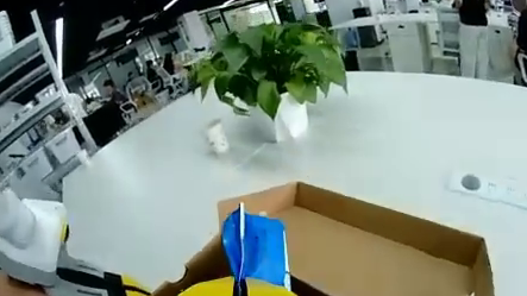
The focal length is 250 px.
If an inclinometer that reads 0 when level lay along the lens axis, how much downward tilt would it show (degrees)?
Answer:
around 27 deg
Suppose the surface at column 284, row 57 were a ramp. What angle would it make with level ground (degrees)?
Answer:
around 83 deg
